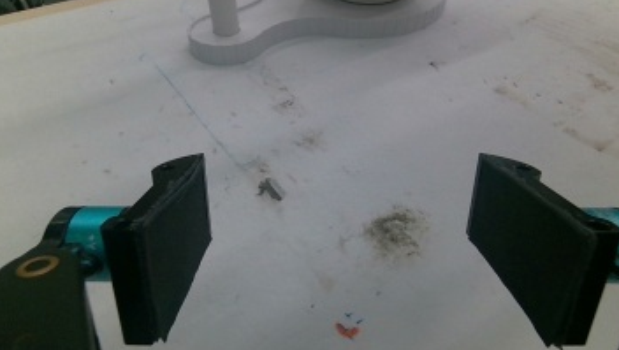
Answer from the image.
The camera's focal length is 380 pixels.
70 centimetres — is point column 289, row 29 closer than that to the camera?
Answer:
yes
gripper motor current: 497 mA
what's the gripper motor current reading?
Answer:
497 mA
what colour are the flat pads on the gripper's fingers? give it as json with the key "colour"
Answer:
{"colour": "black"}
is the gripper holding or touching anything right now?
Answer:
no, its fingers are open with nothing between them.
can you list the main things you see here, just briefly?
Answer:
gripper fingers, stained white surface, small grey bit, white curved base
